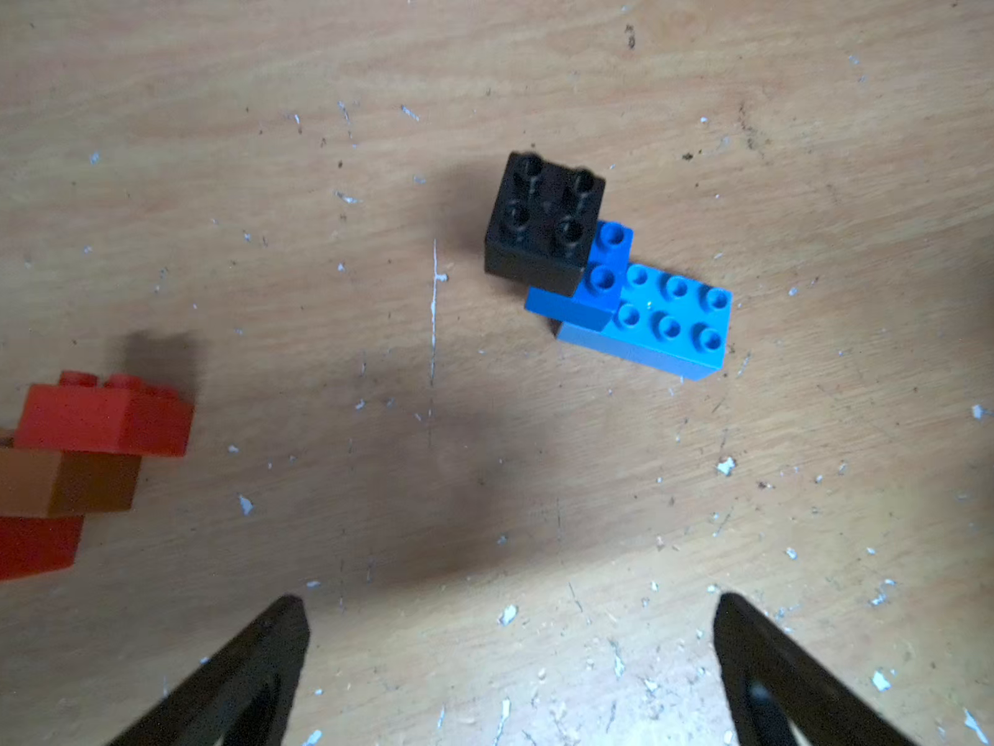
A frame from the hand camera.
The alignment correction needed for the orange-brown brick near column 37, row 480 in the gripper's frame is 0.141 m left and 0.004 m up.
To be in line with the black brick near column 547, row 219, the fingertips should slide 0.014 m right.
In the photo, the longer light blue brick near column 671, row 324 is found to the right of the gripper.
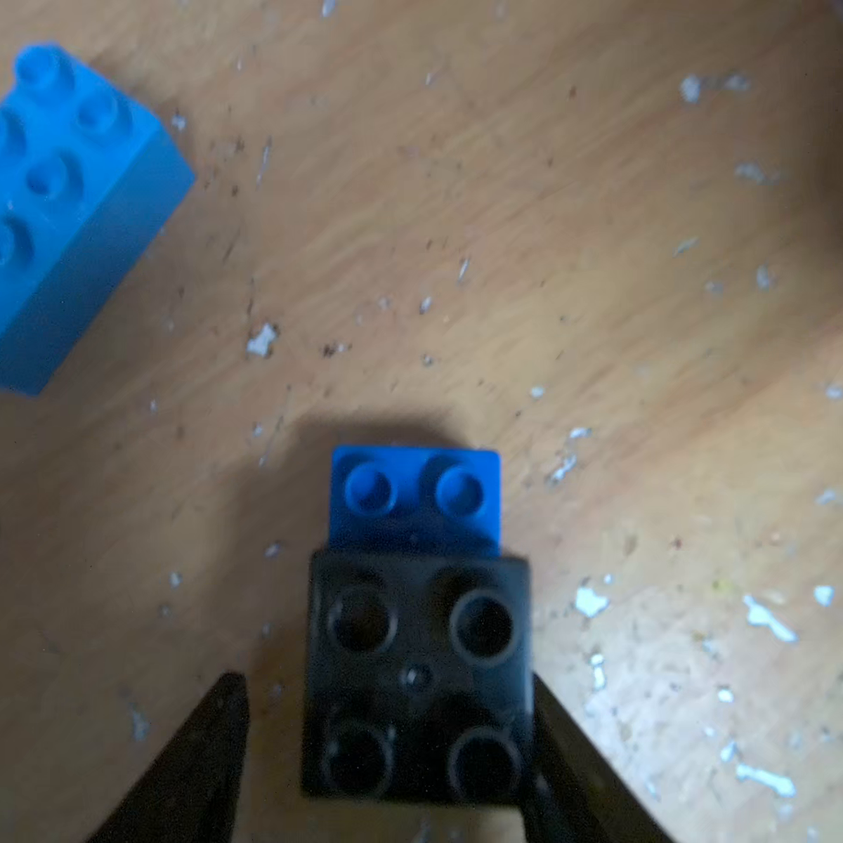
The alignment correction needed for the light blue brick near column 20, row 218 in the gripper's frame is 0.067 m left and 0.080 m up.
